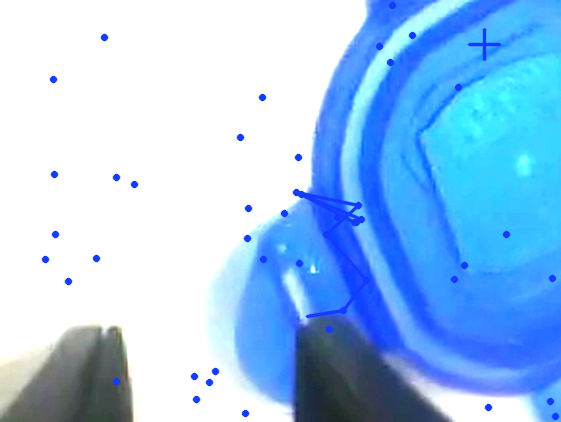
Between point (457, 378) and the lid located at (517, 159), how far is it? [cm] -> 4.0 centimeters
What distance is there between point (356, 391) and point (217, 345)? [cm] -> 7.3 centimeters
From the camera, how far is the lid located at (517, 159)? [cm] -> 17.2 centimeters
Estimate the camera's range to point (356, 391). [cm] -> 9.5 centimeters
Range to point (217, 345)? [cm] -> 16.6 centimeters
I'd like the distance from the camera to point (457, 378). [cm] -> 17.2 centimeters
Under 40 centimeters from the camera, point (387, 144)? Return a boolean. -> true
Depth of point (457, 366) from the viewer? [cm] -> 17.1 centimeters
